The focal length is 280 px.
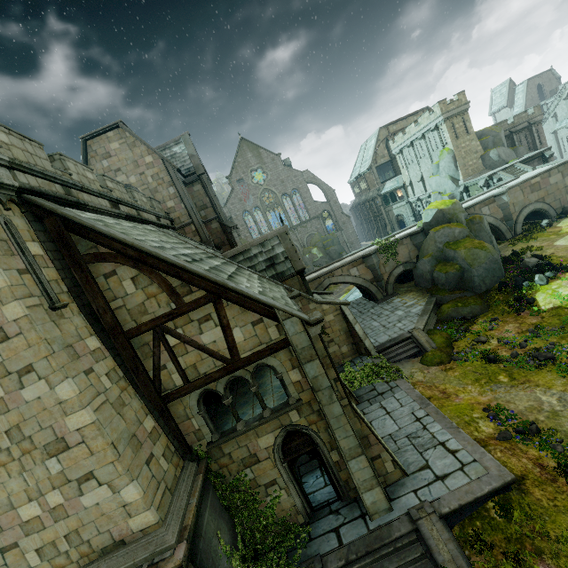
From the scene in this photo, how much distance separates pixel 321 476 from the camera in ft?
38.8

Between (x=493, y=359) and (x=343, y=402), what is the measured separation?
1066 centimetres

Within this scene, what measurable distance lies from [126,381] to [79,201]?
6.77 meters

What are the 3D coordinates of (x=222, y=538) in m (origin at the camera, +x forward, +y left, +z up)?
(8.84, 1.92, -7.91)

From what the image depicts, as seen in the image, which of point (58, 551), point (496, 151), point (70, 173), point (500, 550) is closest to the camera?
point (58, 551)

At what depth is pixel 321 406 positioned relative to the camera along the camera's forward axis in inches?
376

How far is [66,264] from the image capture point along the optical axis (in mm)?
8508

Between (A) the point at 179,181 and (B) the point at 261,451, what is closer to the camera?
(B) the point at 261,451

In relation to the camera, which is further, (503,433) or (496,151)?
(496,151)

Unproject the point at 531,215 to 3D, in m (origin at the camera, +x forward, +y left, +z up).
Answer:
(30.47, -26.52, 7.38)

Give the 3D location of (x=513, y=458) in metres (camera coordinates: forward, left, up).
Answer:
(10.13, -8.19, -6.22)

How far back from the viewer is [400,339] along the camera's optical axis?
19547 millimetres

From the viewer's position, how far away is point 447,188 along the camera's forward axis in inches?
1558

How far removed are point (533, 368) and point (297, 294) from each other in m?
12.1

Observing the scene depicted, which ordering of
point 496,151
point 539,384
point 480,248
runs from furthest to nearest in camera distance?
point 496,151 > point 480,248 > point 539,384

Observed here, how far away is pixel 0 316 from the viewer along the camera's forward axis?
641 centimetres

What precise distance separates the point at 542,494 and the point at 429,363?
8.88 m

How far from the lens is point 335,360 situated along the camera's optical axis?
19609 mm

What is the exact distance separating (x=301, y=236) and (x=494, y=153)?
3358 cm

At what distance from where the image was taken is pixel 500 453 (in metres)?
10.4

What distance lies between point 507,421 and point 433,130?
40.3m

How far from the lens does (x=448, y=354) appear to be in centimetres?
1748
